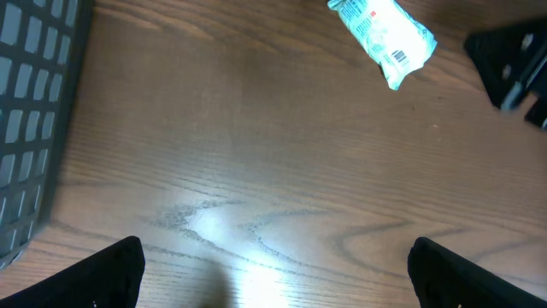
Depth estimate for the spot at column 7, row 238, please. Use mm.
238

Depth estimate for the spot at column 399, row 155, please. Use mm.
352

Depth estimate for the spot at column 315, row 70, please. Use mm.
331

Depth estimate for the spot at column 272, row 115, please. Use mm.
331

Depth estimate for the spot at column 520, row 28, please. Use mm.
197

